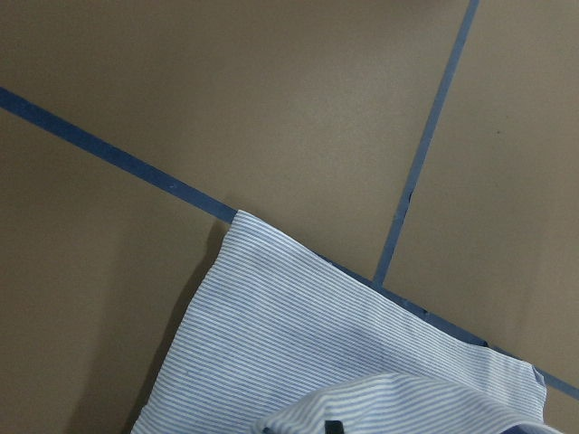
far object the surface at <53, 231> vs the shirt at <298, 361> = The shirt at <298, 361>
